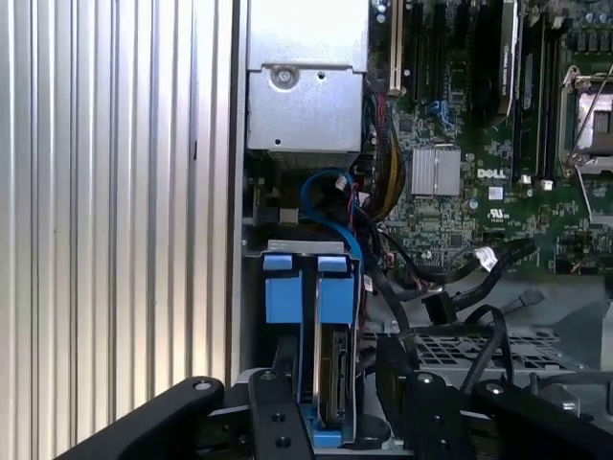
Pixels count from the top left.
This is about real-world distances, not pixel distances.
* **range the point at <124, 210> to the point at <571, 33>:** 17.9in
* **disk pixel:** <331, 350>
